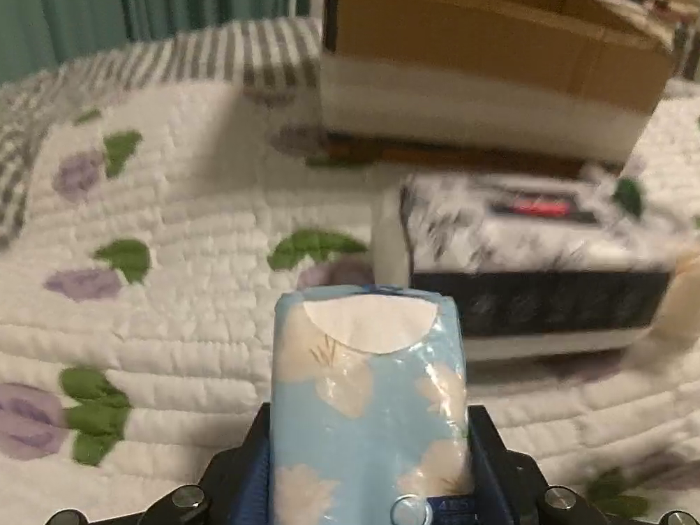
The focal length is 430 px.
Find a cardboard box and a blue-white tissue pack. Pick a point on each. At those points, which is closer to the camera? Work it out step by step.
Cardboard box: at (442, 49), depth ≈ 18.5 cm
Blue-white tissue pack: at (368, 399), depth ≈ 10.2 cm
Compare the depths: 10.2 < 18.5
Closer: blue-white tissue pack
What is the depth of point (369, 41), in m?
0.182
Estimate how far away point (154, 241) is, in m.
0.210
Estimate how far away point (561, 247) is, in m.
0.139
